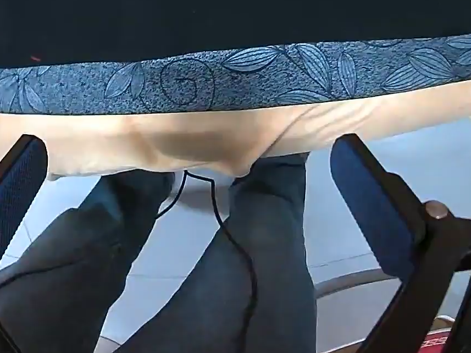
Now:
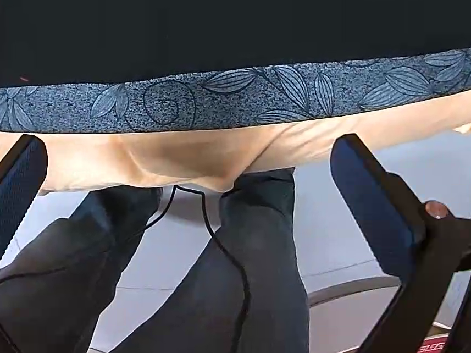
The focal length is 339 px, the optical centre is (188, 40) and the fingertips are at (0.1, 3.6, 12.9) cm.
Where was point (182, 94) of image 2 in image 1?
[201, 72]
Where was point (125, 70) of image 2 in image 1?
[139, 51]
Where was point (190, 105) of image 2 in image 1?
[209, 85]
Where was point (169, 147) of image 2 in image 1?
[186, 128]
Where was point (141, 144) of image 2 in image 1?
[156, 126]
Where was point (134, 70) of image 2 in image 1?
[151, 48]
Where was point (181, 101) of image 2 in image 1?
[199, 81]
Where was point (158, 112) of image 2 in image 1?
[175, 92]
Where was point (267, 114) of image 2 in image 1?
[289, 94]
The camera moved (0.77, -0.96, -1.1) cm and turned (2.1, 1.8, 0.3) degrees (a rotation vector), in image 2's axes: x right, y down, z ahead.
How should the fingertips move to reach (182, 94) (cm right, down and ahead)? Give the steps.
In image 1: (201, 72)
Lens distortion: small
Corrected for the turn = (201, 72) rotated by (-2.1, -1.8, -0.3) degrees = (191, 85)
Parallax in x = 191 − 182 = 9 px, too small to triangulate
Estimated depth ≈ 32.2 cm
Right of the camera = (x − centre x) × depth / focal length = (182 − 188) × 32.2 / 339 = -0.6 cm
Down from the camera = (y − centre y) × depth / focal length = (94 − 40) × 32.2 / 339 = 5.1 cm
From the fingertips = (right, down, depth) − fingertips = (-0.6, 5.1, 32.2) − (0.1, 3.6, 12.9) = (-0.7, 1.5, 19.3) cm
If I closed now, would that point be between the fingertips? no
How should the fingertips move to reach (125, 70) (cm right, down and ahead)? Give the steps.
In image 1: (139, 51)
Lens distortion: small
Corrected for the turn = (139, 51) rotated by (-2.1, -1.8, -0.3) degrees = (128, 64)
Parallax in y = 64 − 70 = -6 px, too small to triangulate
Estimated depth ≈ 32.7 cm
Right of the camera = (x − centre x) × depth / focal length = (125 − 188) × 32.7 / 339 = -6.1 cm
Down from the camera = (y − centre y) × depth / focal length = (70 − 40) × 32.7 / 339 = 2.9 cm
From the fingertips = (right, down, depth) − fingertips = (-6.1, 2.9, 32.7) − (0.1, 3.6, 12.9) = (-6.2, -0.7, 19.8) cm
If I closed now, would that point be between the fingertips? no
